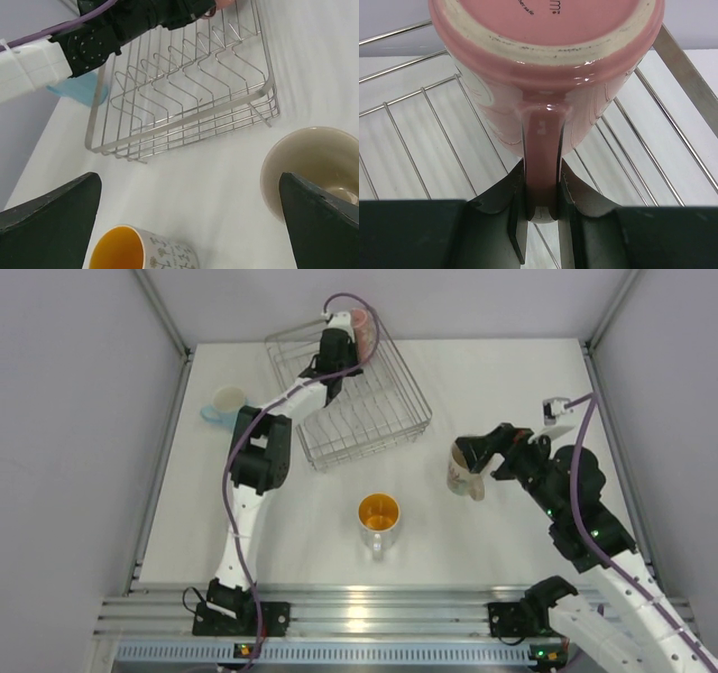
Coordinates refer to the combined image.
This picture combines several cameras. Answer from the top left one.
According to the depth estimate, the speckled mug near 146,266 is 0.32m from the camera.
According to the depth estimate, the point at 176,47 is 0.65m from the camera.
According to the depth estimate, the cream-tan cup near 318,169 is 0.31m from the camera.
